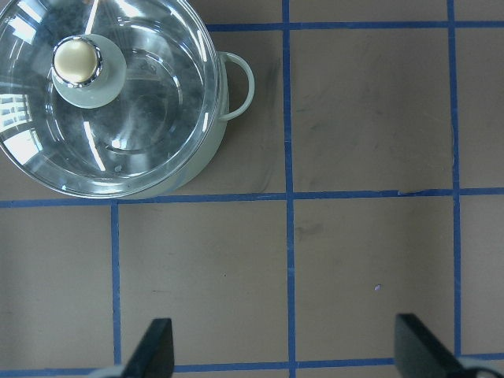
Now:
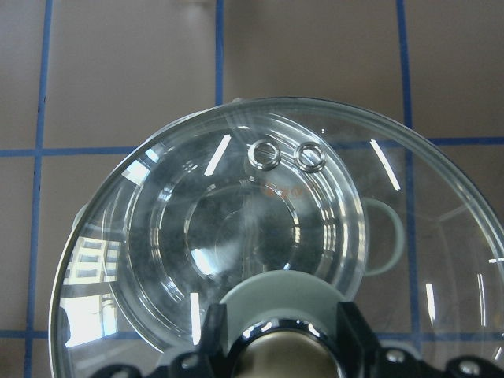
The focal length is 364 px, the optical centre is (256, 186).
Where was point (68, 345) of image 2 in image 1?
out of view
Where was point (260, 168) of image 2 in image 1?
out of view
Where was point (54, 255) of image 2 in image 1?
out of view
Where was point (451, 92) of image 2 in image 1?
out of view
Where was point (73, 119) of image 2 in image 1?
out of view
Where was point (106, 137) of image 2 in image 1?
out of view
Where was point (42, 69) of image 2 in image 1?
out of view
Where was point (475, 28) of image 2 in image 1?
out of view
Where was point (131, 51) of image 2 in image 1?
out of view
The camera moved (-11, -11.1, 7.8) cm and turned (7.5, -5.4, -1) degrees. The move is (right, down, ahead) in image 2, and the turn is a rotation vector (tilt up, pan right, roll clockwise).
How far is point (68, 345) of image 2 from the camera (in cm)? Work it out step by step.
Same point in image 1: out of view, so can't triangulate
Estimated depth ≈ 19.7 cm
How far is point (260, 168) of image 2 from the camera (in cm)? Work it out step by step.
Same point in image 1: out of view, so can't triangulate
Estimated depth ≈ 22.5 cm
